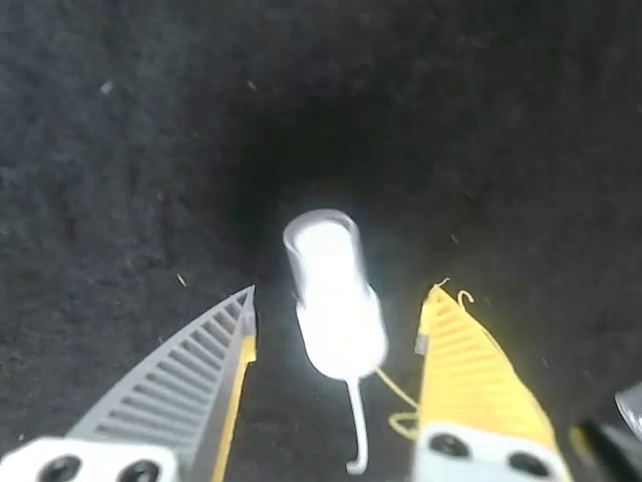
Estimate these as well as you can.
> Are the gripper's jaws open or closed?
Open
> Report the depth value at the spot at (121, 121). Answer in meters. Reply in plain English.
It's about 0.097 m away.
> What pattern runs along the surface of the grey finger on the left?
Parallel ridges or slats
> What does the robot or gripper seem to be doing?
Reaching to grasp a white object
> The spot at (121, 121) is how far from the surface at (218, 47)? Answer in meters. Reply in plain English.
About 0.026 m.
